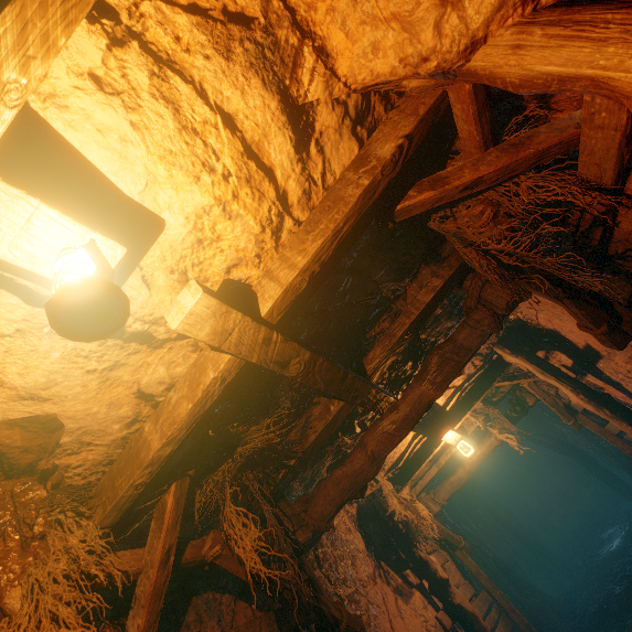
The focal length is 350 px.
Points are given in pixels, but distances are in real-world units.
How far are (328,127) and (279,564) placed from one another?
4653 millimetres

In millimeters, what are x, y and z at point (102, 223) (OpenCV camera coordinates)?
(-1097, -475, 1762)

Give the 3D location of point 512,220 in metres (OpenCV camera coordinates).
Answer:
(1.57, -0.77, 2.90)

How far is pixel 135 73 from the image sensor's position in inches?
65.6

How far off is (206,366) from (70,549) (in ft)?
4.88

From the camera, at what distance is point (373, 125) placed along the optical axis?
256 cm

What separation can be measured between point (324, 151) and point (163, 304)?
1.51 metres

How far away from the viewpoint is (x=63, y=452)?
8.43ft

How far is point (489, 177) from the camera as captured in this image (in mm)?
2504

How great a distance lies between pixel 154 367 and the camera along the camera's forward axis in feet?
8.54

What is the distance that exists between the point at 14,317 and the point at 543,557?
1904 cm

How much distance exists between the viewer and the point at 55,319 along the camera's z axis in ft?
3.53

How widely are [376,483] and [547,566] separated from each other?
12.3 metres

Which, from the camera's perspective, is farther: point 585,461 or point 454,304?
point 585,461

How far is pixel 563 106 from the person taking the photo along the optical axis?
243cm

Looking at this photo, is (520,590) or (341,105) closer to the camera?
(341,105)

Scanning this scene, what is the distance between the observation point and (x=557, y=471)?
19.1 meters

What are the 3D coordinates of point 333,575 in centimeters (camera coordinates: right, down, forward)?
(25, 382, 523)

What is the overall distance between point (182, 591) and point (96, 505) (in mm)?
1712

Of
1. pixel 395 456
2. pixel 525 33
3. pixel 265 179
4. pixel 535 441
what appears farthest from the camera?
pixel 535 441

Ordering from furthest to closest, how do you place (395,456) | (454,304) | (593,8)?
1. (395,456)
2. (454,304)
3. (593,8)

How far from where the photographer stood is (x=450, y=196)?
8.74ft

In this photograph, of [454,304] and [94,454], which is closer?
[94,454]
